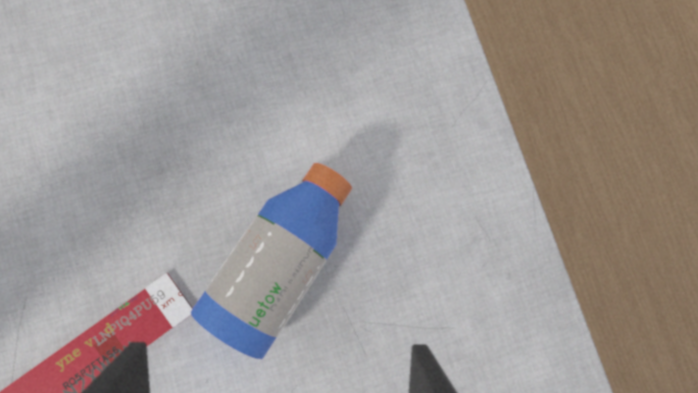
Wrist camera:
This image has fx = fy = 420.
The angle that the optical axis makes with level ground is 77°.
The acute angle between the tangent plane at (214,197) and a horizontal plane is 0°.
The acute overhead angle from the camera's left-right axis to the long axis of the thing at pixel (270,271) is 58°.
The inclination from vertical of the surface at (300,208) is 60°.
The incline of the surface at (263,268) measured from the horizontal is 7°.
